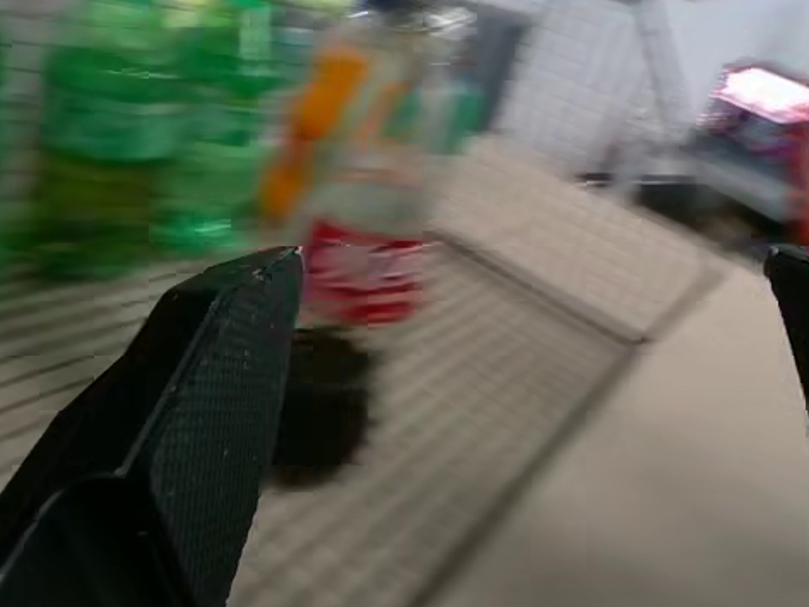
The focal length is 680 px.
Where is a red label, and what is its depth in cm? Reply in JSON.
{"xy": [361, 274], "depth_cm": 23.9}
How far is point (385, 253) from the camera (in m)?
0.241
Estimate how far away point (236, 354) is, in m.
0.074
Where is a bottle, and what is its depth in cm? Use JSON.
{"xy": [113, 89], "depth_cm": 28.9}
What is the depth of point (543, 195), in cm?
74.8
